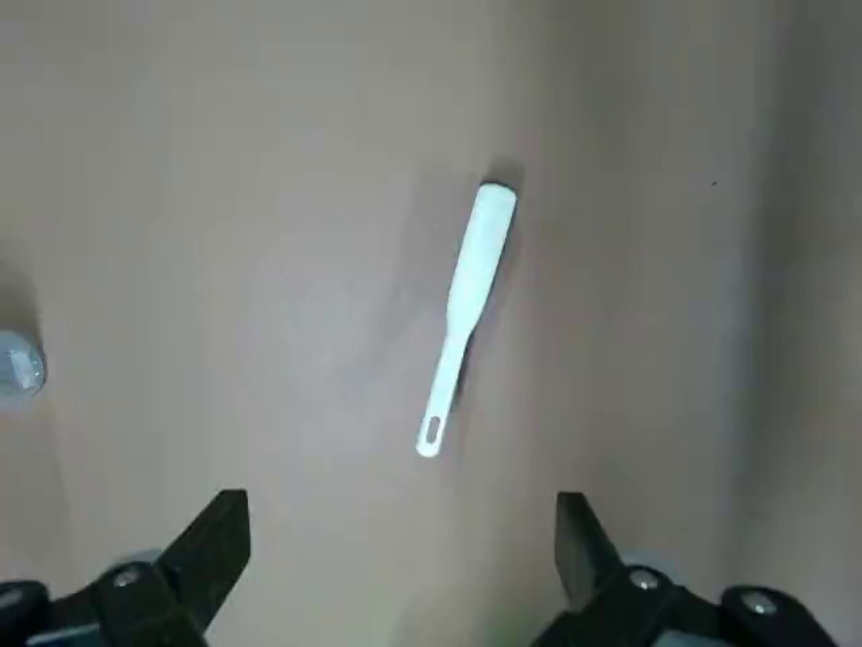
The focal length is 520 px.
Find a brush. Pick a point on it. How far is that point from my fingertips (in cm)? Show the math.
Where the fingertips would meet: at (405, 500), depth ≈ 15.6 cm
Brush: at (458, 316), depth ≈ 52.7 cm
Forward = object depth − fingertip depth = 52.7 − 15.6 = 37.1 cm
Right of the fingertips ≈ 3.4 cm
Down from the fingertips ≈ -6.6 cm
Straight-line distance = √(forward² + right² + down²) = √(37.1² + 3.4² + (-6.6)²) = 37.8 cm
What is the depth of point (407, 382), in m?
0.596
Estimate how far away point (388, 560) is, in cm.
64.4
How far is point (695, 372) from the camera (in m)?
0.582
